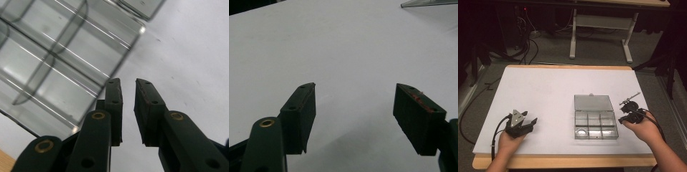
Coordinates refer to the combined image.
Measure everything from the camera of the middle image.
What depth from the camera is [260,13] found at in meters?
0.311

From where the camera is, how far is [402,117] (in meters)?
0.092

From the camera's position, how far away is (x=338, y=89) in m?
0.158

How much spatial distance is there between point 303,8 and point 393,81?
0.834 ft

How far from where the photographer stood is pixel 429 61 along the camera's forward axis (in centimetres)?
17.7

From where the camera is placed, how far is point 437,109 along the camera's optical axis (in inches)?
2.77

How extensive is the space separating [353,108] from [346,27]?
0.152 meters

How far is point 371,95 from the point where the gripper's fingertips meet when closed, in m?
0.041

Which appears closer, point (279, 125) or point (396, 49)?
point (279, 125)

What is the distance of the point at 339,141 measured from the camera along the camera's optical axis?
12.1 centimetres

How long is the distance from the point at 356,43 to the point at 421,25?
10.6 cm

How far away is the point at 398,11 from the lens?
27.0 centimetres

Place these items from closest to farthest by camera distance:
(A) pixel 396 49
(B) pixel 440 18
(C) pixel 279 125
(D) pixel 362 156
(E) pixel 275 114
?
(C) pixel 279 125 < (D) pixel 362 156 < (E) pixel 275 114 < (A) pixel 396 49 < (B) pixel 440 18

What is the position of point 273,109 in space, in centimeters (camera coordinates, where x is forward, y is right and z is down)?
(14.7, -6.7, 2.2)

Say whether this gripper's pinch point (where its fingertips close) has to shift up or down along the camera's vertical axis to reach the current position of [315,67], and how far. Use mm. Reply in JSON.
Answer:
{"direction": "up", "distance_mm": 29}

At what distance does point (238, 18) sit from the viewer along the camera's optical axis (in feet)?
0.992

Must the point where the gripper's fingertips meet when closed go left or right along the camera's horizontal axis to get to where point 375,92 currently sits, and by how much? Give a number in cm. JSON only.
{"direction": "right", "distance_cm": 2.4}

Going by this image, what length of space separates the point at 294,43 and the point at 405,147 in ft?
0.632

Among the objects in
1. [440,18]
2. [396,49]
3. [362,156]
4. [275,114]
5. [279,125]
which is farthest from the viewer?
[440,18]

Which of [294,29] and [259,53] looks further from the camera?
[294,29]

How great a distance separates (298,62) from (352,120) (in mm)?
106

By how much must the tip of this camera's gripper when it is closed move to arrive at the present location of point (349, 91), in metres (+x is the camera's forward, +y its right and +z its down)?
(0.042, -0.001, -0.002)

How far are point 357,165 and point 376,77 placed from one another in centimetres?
9.0

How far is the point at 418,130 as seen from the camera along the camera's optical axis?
0.251 ft

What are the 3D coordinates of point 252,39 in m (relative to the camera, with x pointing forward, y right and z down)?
(0.243, -0.144, -0.075)

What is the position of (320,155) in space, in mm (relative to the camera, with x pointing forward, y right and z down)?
(115, -17, 52)

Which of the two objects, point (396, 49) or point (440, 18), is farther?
point (440, 18)
